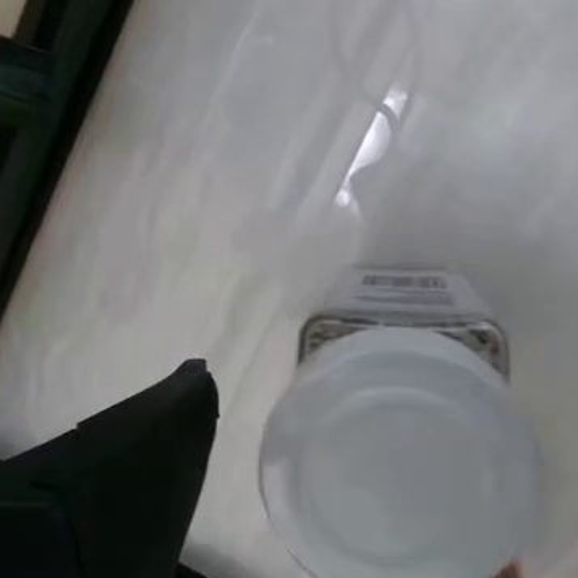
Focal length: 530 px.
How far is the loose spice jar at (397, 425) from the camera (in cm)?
8.7
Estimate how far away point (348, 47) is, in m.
0.178
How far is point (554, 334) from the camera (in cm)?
18.6
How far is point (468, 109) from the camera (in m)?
0.177
